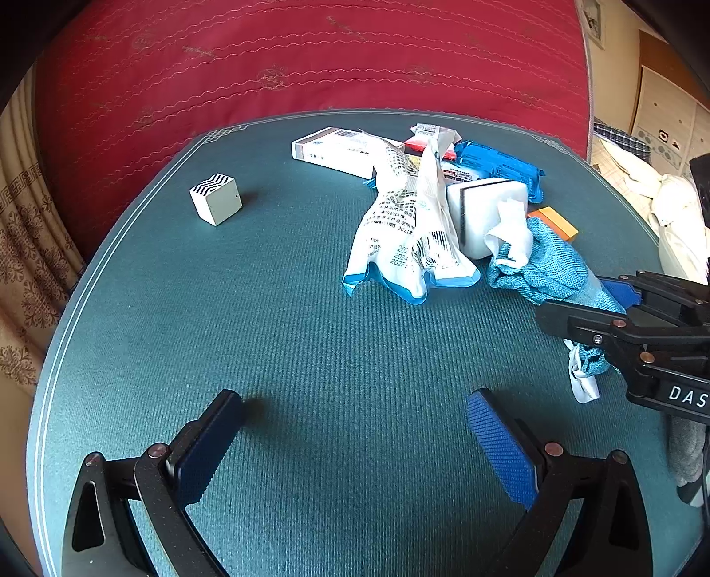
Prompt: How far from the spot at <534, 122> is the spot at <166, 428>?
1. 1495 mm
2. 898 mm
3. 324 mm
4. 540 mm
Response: 2

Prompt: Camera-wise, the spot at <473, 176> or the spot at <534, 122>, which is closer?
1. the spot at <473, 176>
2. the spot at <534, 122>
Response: 1

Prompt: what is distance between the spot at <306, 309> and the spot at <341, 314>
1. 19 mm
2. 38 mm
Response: 1

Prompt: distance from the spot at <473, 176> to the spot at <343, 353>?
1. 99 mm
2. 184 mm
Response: 2

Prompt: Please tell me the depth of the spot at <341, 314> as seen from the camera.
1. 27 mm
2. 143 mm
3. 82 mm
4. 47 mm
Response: 2

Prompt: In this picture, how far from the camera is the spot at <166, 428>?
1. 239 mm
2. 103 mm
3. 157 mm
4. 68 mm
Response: 2

